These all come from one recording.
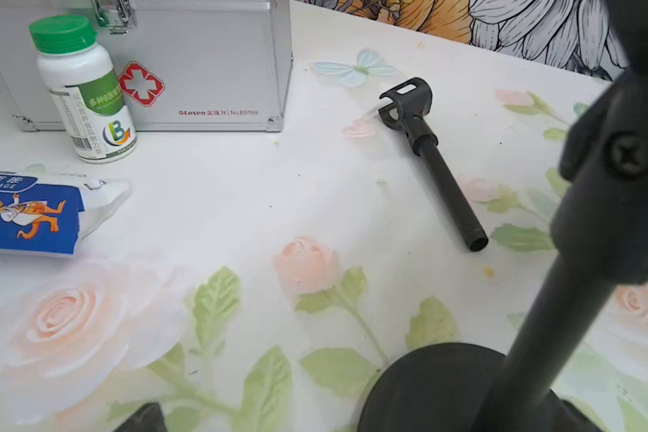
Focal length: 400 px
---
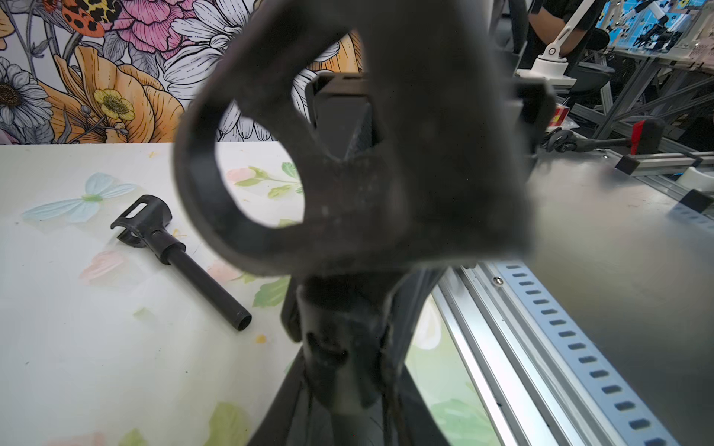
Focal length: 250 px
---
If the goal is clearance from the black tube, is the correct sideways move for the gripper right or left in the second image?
Right

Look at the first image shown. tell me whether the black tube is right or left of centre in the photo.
Right

